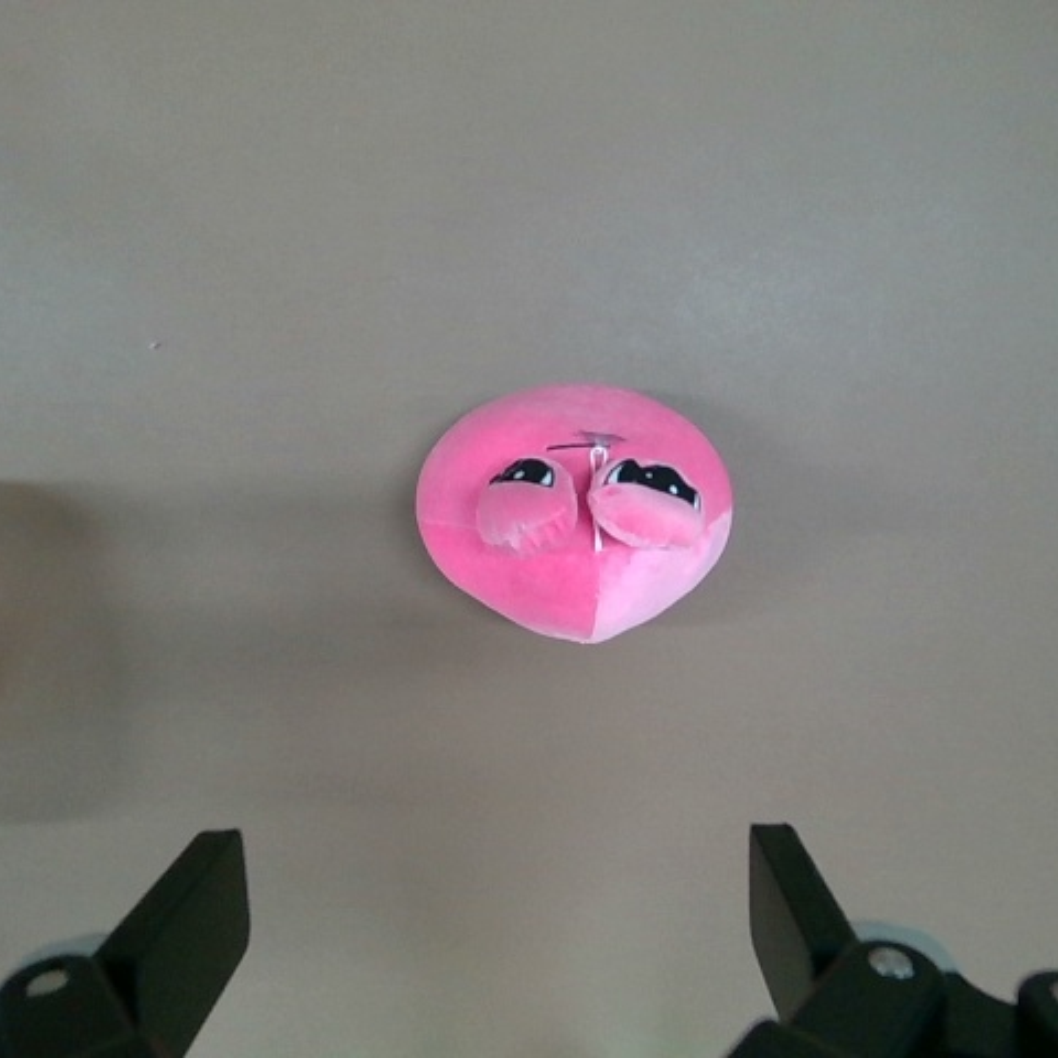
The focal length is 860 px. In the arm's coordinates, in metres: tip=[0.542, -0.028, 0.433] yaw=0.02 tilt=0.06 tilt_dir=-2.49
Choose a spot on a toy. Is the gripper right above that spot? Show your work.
Toy: pixel (574, 505)
Spot straight below the gripper: (558, 562)
Offset right in the picture ≈ 0.009 m
Offset up in the picture ≈ 0.033 m
Picture right, in the arm's axes = (cos(yaw), sin(yaw)) = (cos(0.02), sin(0.02)) = (1.000, 0.020)
Picture up, in the arm's axes = (-sin(yaw), cos(yaw)) = (-0.020, 1.000)
Move = offset right · picture right + offset up · picture up = 0.009 · (1.000, 0.020) + 0.033 · (-0.020, 1.000) = (0.008, 0.033) m
Goal = tip + move = (0.542, -0.028) + (0.008, 0.033) = (0.550, 0.005) m
Length of the move = √(0.008² + 0.033²) = 0.034 m
Lined up (within 0.02 m)? 0.034 ≥ 0.02, so no
